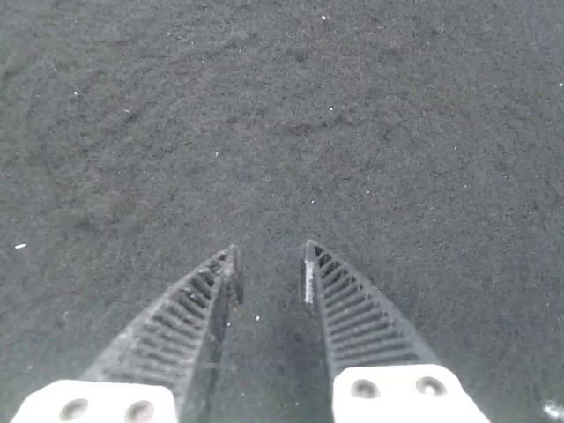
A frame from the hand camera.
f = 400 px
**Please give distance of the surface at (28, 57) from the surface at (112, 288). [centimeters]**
approx 10.0 centimeters

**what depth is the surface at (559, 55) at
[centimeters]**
Close to 20.3 centimeters.

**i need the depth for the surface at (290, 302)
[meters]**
Roughly 0.156 meters.

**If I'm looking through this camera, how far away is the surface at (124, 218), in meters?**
The camera is 0.155 meters from the surface at (124, 218).

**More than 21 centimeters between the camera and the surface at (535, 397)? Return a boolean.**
false

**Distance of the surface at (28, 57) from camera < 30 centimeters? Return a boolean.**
true

